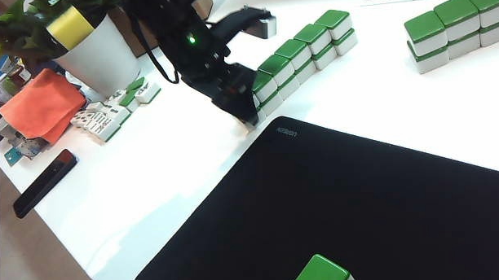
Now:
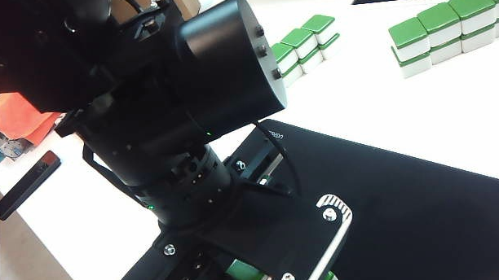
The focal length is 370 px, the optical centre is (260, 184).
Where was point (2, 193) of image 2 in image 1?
[20, 191]
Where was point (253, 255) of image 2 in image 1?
moved
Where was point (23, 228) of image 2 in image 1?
[40, 226]
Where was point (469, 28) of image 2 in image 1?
[488, 21]
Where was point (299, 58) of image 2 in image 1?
[313, 54]
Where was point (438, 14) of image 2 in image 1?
[456, 7]
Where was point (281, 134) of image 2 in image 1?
[294, 131]
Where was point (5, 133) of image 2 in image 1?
[22, 132]
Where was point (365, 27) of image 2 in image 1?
[380, 22]
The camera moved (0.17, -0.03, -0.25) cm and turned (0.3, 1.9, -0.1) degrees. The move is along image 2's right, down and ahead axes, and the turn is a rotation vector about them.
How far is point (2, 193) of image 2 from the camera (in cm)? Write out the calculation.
In image 1: (20, 191)
Lens distortion: small
With the camera's turn undone = (20, 191) rotated by (-0.3, -1.9, 0.1) degrees = (2, 193)
Parallax in x = 2 - 2 = 0 px, too small to triangulate
Depth ~ 79.2 cm
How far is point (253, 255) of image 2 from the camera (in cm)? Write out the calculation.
In image 1: it moved, so can't triangulate
Depth ~ 20.3 cm
